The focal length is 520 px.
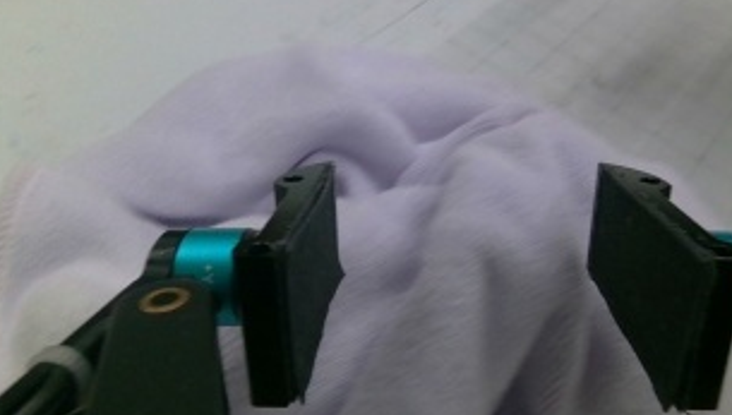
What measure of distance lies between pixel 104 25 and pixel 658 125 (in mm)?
291

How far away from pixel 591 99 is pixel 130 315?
24.3 centimetres

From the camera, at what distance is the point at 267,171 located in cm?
19.0

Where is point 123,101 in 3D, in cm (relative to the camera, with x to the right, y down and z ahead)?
(-11.3, -5.0, 25.4)

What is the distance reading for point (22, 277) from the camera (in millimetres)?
160

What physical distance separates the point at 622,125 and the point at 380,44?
131 millimetres

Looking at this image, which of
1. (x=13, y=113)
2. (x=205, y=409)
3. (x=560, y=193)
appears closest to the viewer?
(x=205, y=409)

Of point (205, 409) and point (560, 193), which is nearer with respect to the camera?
point (205, 409)

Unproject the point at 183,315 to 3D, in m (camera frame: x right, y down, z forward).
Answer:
(-0.023, 0.014, 0.070)

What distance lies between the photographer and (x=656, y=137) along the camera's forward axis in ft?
0.786

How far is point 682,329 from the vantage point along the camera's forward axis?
69 millimetres

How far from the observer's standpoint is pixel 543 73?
0.863ft

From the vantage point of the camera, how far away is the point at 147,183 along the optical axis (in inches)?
7.27

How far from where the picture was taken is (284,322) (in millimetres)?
77

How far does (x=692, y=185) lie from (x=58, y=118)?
0.957 feet

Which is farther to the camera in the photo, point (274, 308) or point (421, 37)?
point (421, 37)

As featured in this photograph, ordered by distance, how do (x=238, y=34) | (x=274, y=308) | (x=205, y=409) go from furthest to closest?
(x=238, y=34) > (x=274, y=308) > (x=205, y=409)

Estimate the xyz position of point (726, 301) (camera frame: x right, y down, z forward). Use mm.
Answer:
(49, 13, 67)

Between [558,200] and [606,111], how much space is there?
0.431 feet

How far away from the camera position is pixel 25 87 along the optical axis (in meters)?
0.259

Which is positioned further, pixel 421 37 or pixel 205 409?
pixel 421 37

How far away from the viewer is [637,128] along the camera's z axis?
24.3cm

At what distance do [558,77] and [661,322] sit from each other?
0.694ft
